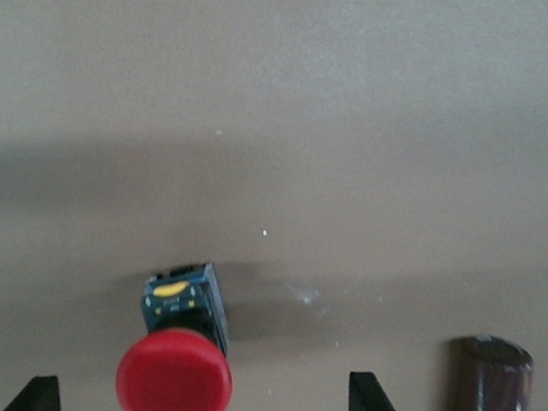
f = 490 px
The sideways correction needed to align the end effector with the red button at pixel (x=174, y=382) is 1.2 centimeters to the left.
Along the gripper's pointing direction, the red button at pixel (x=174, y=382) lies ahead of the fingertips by 0.9 centimeters.
